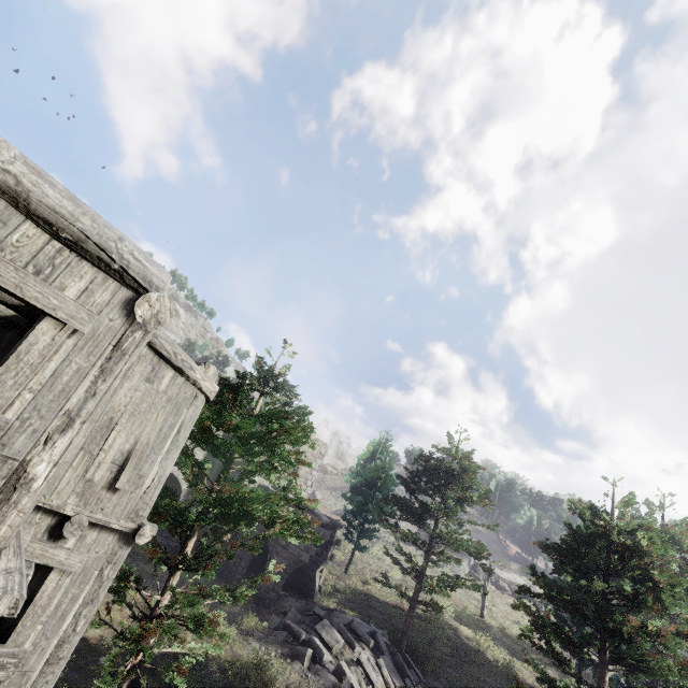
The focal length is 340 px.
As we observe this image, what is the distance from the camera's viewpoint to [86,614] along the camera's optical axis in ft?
17.3

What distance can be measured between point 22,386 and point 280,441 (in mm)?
7050

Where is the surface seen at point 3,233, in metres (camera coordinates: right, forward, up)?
(-3.03, 3.06, 0.98)

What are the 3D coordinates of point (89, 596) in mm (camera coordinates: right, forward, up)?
(-3935, 5324, -3902)

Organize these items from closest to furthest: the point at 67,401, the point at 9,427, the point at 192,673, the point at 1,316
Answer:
the point at 9,427
the point at 67,401
the point at 1,316
the point at 192,673

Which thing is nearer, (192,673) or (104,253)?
(104,253)

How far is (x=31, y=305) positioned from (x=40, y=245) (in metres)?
0.58

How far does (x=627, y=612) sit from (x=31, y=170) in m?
18.4

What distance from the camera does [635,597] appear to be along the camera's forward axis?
942 cm

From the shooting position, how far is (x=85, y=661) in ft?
34.1

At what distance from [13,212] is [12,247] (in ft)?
1.06

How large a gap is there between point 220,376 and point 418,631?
20.3 metres

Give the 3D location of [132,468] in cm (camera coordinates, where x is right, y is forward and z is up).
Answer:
(-351, 571, -206)

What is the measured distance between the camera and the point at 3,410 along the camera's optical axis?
2971 mm

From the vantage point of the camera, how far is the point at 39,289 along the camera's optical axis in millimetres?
3139

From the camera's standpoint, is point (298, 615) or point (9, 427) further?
point (298, 615)

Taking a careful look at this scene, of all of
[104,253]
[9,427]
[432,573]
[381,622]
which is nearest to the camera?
[9,427]

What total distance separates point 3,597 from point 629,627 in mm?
12787

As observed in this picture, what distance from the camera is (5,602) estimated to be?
2.46 metres

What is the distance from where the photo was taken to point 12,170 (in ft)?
10.0

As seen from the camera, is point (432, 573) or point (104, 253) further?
point (432, 573)

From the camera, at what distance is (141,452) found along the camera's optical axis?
19.2 ft

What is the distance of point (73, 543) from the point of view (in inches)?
205
